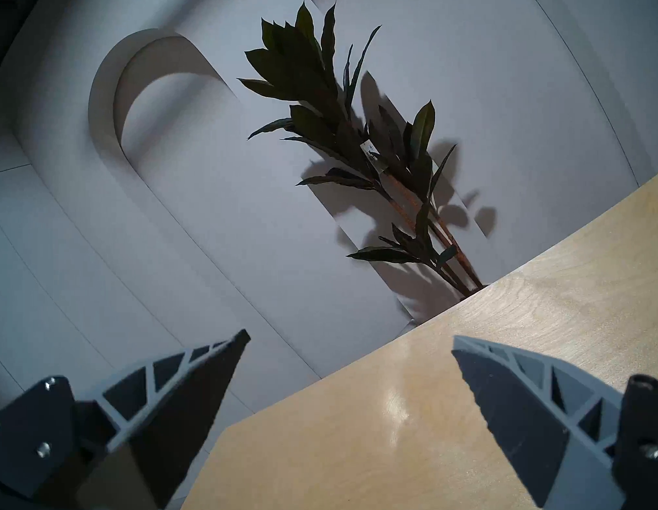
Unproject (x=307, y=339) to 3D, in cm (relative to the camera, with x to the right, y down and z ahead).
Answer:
(-13.7, 51.7, 192.7)

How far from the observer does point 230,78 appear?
1294mm

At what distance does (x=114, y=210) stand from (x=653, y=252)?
201.8cm

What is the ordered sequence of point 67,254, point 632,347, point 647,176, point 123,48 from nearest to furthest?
point 632,347 < point 647,176 < point 123,48 < point 67,254

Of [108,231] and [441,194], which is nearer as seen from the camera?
[441,194]

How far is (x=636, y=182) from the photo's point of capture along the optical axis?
4.054 feet

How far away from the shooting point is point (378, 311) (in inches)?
68.92

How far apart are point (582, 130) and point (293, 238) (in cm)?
150.6

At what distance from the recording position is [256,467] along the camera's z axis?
1.518ft

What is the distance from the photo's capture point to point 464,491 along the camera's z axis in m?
0.228

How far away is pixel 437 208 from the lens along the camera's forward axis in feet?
4.357

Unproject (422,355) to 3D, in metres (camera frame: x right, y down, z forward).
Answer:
(0.125, 0.135, 0.414)

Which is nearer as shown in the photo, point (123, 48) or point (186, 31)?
point (186, 31)

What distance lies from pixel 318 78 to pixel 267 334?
55.82 inches

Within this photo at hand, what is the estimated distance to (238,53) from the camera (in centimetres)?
124.9

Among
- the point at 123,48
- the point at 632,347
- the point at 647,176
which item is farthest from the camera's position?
the point at 123,48

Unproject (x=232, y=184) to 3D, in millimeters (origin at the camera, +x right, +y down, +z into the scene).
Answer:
(-506, -366, 1657)

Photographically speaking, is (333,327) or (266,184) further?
(333,327)

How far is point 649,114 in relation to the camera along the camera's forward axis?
984 mm

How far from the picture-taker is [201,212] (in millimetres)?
1751

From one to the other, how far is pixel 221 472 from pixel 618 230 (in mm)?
706

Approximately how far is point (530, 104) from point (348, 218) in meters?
0.971

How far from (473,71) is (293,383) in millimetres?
1865
